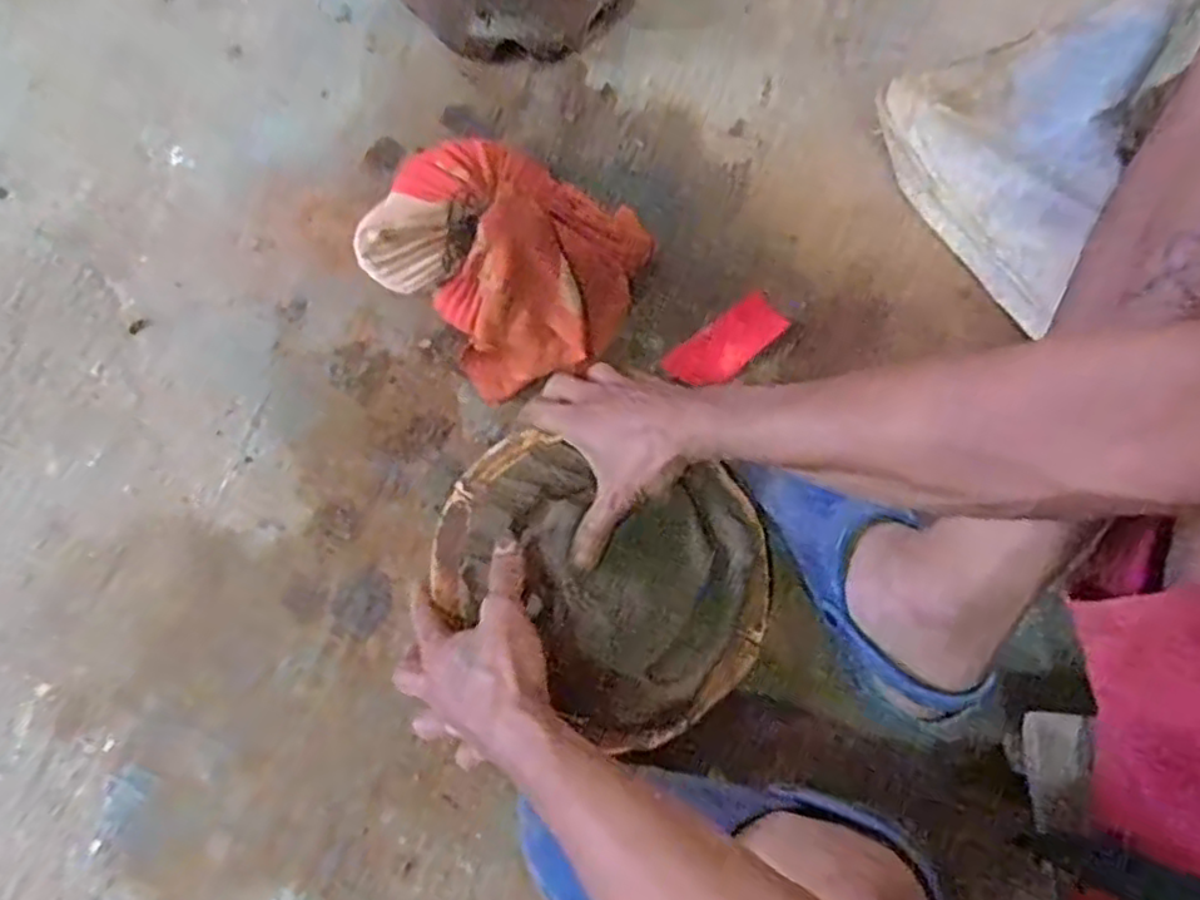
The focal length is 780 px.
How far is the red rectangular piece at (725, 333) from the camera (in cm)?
66.9
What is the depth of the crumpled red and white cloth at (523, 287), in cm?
63.7
